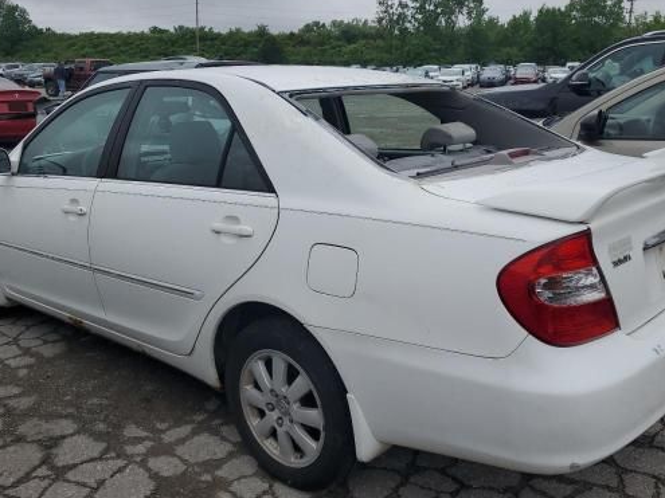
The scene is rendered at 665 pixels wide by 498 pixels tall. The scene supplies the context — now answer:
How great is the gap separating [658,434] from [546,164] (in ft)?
4.13

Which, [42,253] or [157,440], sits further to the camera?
[42,253]

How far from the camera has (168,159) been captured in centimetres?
309

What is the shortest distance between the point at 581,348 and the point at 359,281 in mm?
685

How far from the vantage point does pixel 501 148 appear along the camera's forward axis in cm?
344

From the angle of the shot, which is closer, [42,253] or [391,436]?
[391,436]

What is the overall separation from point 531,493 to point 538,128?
169 centimetres

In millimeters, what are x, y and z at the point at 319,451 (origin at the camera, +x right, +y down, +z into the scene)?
(-47, 716, 2520)

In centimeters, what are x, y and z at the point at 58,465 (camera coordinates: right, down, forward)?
(-110, 87, 289)

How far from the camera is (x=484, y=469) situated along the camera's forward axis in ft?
9.22

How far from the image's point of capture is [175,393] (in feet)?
11.5

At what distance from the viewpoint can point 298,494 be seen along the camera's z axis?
8.72 feet

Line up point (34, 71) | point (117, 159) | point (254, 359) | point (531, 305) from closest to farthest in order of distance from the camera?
point (531, 305) < point (254, 359) < point (117, 159) < point (34, 71)

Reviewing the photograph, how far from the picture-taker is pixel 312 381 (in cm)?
244

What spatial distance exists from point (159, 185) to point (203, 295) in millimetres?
557

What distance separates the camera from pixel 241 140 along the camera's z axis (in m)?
2.75

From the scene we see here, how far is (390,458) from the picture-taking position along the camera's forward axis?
2904 millimetres

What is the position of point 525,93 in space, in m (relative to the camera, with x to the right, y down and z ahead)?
(2.50, -2.01, 9.24)

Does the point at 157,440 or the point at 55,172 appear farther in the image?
the point at 55,172

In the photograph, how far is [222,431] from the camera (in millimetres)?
3149

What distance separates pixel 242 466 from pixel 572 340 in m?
1.47

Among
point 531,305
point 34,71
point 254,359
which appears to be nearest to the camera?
point 531,305

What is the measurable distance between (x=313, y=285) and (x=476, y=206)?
23.3 inches
